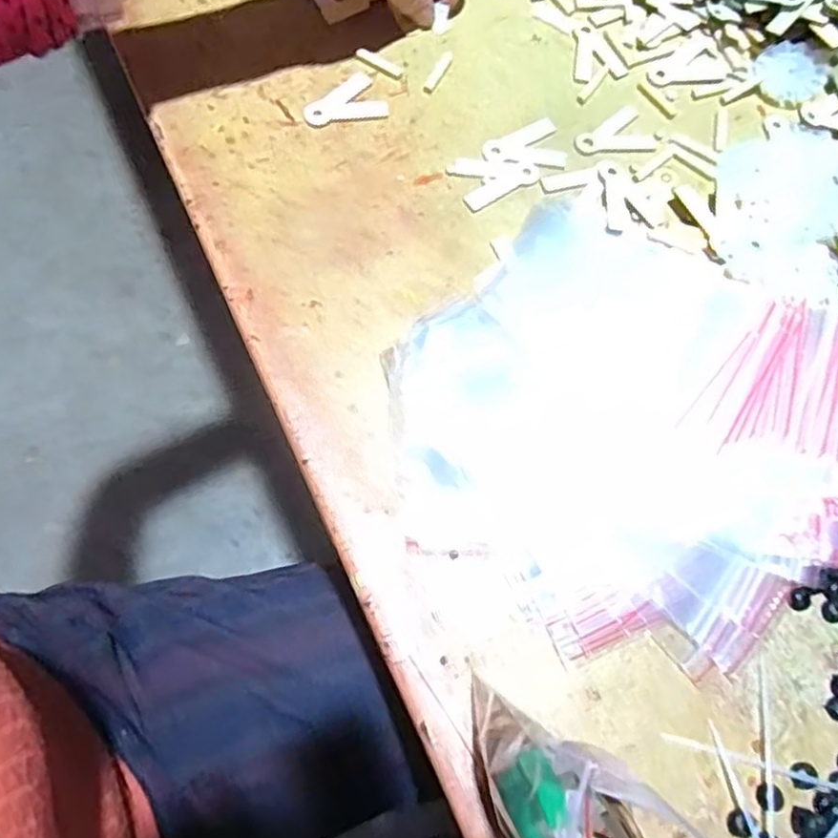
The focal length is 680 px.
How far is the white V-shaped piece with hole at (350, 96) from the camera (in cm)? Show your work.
Opposite edges: (303, 117), (388, 105)
Physical size ≈ 4.8 cm
Size in pixels = √((388 − 303)² + (117 − 105)²) = 86 px
Depth = focal length × physical size / size in pixels = 680 × 4.8 / 86 = 38.0 cm
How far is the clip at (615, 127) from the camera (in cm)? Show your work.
Opposite edges: (575, 141), (656, 141)
Physical size ≈ 4.7 cm
Size in pixels = 656 − 575 = 81 px
Depth = focal length × physical size / size in pixels = 680 × 4.7 / 81 = 39.5 cm
